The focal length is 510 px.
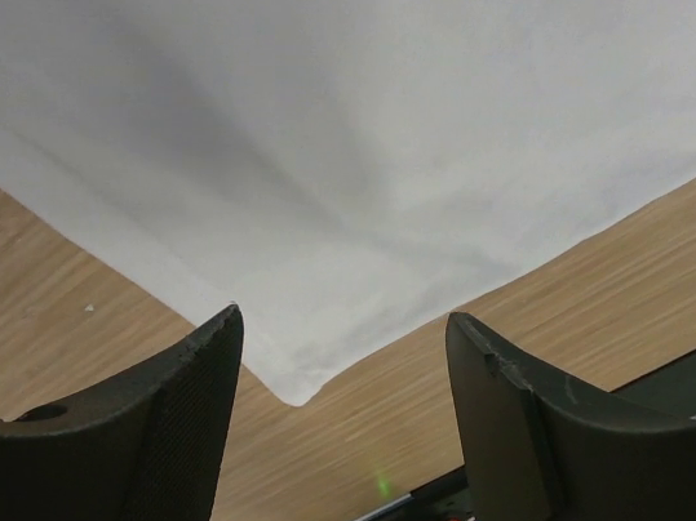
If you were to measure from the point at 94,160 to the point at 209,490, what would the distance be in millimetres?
101

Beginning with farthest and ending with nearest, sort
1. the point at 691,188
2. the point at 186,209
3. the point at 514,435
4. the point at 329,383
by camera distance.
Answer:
1. the point at 329,383
2. the point at 691,188
3. the point at 186,209
4. the point at 514,435

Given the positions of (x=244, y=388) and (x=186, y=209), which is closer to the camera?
(x=186, y=209)

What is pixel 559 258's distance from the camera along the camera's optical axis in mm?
235

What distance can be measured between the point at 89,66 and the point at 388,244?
0.119m

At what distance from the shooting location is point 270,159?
0.166 metres

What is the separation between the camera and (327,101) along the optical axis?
15.6 cm

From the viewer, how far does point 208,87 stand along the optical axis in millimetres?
145

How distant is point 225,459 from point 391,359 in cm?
12.0

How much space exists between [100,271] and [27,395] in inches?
3.27

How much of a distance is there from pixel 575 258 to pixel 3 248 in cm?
23.2

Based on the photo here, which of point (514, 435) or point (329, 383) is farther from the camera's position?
point (329, 383)

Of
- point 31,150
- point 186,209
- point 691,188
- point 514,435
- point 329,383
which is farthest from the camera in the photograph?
point 329,383

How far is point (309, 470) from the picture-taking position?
0.331m

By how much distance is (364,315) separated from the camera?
9.15 inches

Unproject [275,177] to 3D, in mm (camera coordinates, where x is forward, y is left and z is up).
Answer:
(171, 24, 28)

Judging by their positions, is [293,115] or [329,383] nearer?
[293,115]

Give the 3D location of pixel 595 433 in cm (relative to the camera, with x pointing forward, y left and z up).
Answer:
(6.0, -3.0, -2.1)

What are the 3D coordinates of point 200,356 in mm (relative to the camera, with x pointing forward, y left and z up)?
(106, 31, -20)

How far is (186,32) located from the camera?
134 millimetres

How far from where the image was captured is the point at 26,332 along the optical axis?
0.639 feet

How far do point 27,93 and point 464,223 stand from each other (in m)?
0.153

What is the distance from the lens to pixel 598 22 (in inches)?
6.17
